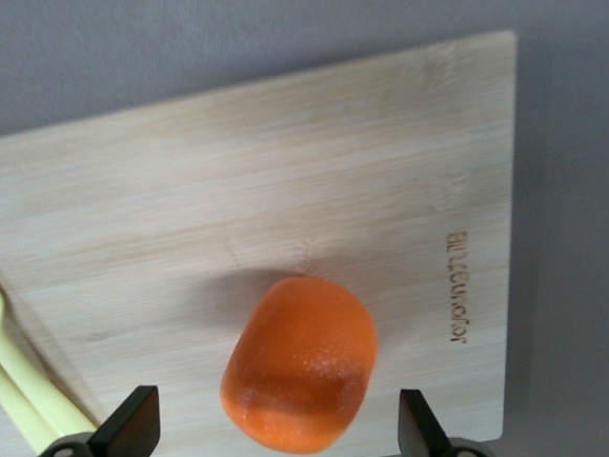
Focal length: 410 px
Query: In 3D, how far are the fingertips from the orange at x=300, y=365?
Result: 0.025m.
